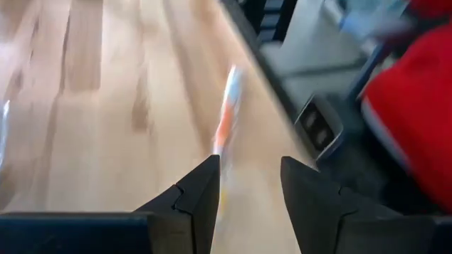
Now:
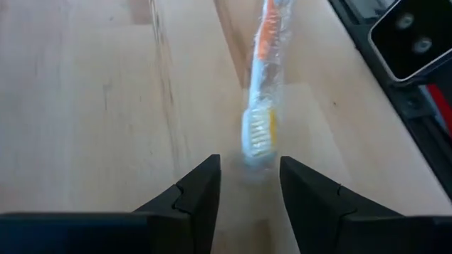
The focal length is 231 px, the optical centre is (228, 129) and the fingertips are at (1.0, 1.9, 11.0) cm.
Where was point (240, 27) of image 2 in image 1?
[208, 125]
